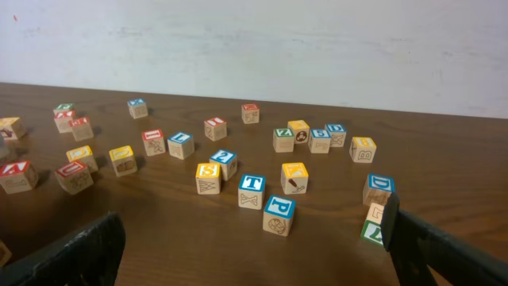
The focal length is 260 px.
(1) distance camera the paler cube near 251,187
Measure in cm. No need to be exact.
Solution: It's 31 cm away.
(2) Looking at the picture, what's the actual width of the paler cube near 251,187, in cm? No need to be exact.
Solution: I'd estimate 3 cm.
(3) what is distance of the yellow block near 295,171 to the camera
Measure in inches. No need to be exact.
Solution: Close to 14 in.
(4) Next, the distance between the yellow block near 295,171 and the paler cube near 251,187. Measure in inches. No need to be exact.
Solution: I'd say 3 in.
